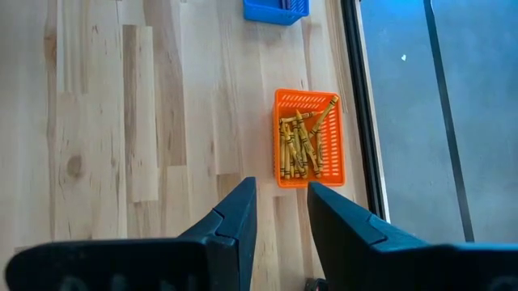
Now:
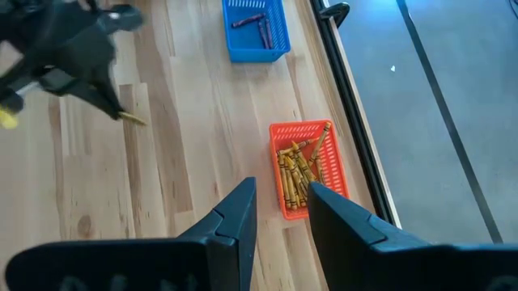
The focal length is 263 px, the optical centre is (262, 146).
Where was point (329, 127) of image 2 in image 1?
[335, 101]
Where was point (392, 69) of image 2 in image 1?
[403, 58]
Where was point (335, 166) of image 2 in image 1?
[335, 141]
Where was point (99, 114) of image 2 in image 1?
[99, 53]
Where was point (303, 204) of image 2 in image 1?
[297, 175]
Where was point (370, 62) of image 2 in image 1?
[382, 48]
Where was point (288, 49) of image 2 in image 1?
[306, 13]
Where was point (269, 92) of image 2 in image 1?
[280, 57]
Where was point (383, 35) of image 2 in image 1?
[400, 21]
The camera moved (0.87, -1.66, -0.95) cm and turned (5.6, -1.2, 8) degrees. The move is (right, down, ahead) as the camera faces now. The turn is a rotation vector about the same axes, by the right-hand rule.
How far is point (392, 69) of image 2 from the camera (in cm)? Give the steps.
In image 1: (403, 58)
Lens distortion: small
Corrected for the turn = (403, 58) rotated by (-5.6, 1.2, -8) degrees = (394, 66)
Shift in y = 66 - 69 = -3 px, too small to triangulate
Estimated depth ≈ 176.8 cm
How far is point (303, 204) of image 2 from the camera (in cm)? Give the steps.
In image 1: (297, 175)
Lens distortion: small
Corrected for the turn = (297, 175) rotated by (-5.6, 1.2, -8) degrees = (309, 196)
Shift in y = 196 - 204 = -8 px, too small to triangulate
Estimated depth ≈ 45.1 cm
